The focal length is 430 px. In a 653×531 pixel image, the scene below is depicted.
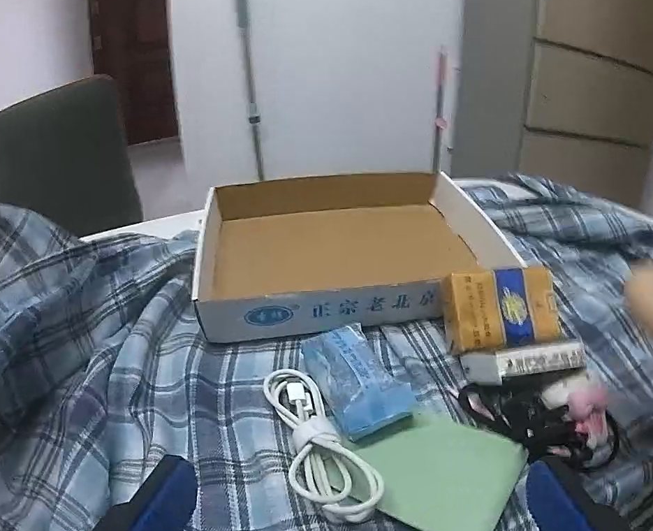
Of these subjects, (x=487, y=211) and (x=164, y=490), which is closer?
(x=164, y=490)

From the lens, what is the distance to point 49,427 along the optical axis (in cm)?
22.3

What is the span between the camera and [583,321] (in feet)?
0.982

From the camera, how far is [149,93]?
3562 mm

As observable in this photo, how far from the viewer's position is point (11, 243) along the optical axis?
0.818 feet

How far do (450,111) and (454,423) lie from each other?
1.483m

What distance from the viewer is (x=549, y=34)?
883 mm

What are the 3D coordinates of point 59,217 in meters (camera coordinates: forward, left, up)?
(0.939, 0.679, 0.149)

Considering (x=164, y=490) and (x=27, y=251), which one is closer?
(x=164, y=490)

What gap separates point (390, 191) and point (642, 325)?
1.079 ft

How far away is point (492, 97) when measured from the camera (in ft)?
3.897

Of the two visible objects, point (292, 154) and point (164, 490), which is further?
point (292, 154)

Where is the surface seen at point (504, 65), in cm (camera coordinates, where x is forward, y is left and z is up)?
(108.4, -49.6, 60.7)

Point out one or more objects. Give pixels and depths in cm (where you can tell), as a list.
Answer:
- gold-and-blue packet (503,308): 27.3 cm
- blue plaid shirt (13,397): 22.1 cm
- blue tissue pack (358,388): 22.1 cm
- green cloth (446,485): 18.7 cm
- coiled white cable (323,450)
- white carton (526,360): 22.0 cm

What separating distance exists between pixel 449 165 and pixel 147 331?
4.949 ft

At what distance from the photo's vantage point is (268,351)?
0.965ft

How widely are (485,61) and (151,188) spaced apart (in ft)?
7.890

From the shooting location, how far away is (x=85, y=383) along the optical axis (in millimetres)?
226
